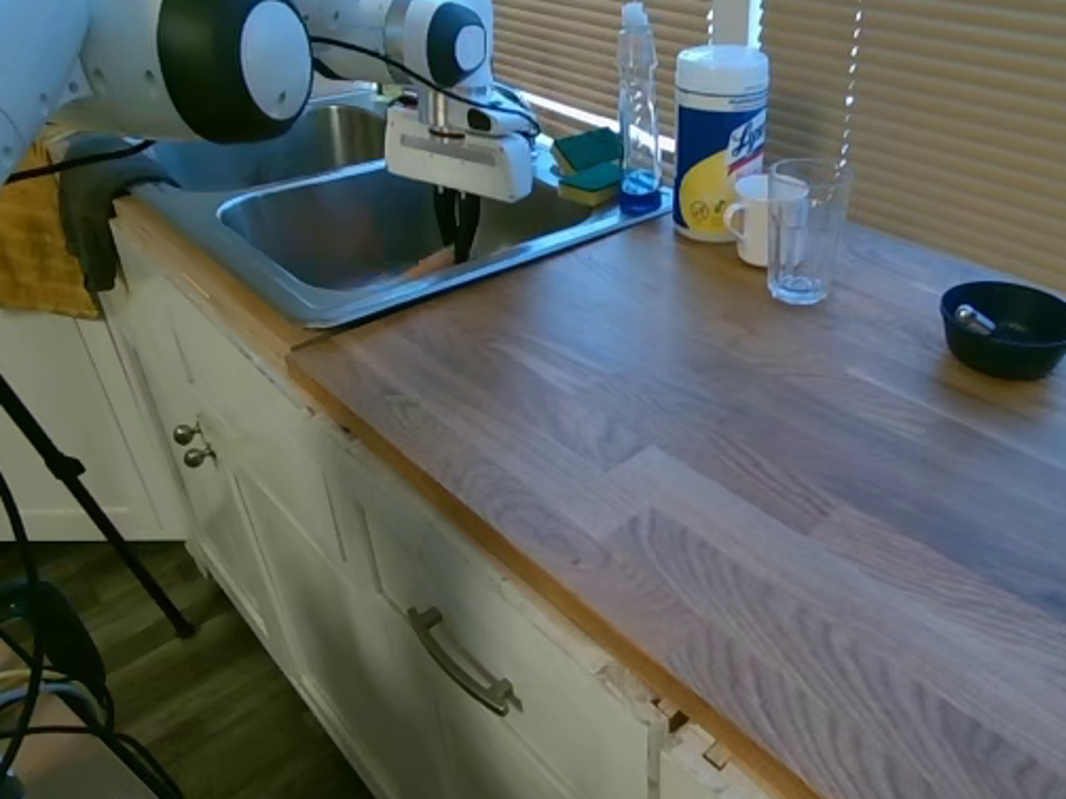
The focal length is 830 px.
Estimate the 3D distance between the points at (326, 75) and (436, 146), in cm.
15.5
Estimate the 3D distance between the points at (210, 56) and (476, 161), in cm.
52.9
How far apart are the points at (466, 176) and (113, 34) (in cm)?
54.3
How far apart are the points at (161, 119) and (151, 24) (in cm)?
5.4
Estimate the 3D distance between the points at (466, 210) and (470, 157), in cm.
6.9
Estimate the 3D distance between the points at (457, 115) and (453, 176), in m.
0.08
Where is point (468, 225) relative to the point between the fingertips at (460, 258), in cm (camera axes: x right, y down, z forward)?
1.8, -3.8, -3.1
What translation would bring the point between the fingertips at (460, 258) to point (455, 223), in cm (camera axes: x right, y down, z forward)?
0.3, -4.0, -3.4
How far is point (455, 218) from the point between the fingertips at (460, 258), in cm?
5.9
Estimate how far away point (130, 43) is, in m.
0.45
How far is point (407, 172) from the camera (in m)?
1.03
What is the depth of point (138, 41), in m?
0.45
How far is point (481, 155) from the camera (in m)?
0.97
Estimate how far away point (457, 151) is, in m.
0.98
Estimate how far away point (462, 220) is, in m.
1.03
